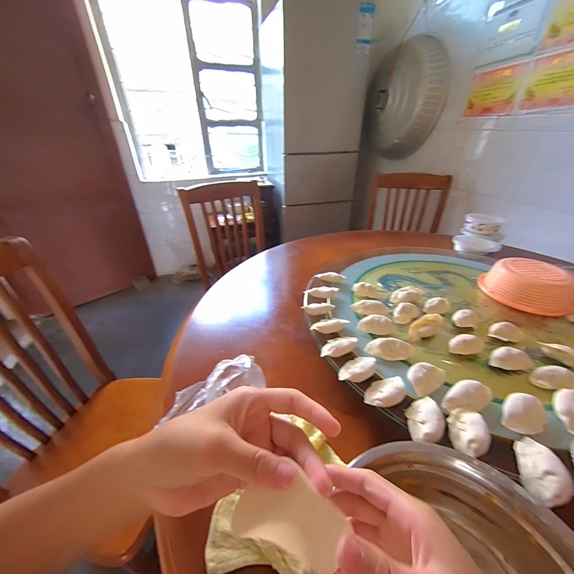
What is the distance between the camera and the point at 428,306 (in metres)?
0.536

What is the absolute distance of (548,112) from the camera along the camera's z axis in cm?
103.6

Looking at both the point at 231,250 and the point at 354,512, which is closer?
the point at 354,512

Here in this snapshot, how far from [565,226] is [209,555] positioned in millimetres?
1583

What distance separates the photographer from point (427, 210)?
1.443m

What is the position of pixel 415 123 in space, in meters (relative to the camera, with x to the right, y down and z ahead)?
(0.769, -0.976, 1.525)

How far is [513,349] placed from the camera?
0.420 metres

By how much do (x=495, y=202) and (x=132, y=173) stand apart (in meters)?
2.247

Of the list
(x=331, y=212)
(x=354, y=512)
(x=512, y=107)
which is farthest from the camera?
(x=331, y=212)

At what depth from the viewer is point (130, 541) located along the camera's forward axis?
20.30 inches

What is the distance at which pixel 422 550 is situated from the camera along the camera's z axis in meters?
0.140

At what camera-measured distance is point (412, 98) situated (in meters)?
1.406

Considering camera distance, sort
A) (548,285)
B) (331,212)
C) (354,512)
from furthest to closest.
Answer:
(331,212)
(548,285)
(354,512)

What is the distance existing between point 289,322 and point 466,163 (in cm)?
146.3

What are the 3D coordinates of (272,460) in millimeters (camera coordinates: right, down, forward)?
(-9, 107, 156)

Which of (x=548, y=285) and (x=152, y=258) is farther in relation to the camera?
(x=152, y=258)

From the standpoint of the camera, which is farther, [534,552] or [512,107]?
[512,107]

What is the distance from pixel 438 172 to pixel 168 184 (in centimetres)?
198.0

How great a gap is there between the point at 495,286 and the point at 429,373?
1.192 ft

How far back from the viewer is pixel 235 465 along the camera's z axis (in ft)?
0.491

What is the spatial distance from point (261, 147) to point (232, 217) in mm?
1172

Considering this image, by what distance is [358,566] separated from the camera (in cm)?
12.5

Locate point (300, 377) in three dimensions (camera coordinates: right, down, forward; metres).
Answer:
(0.024, 0.164, 0.461)
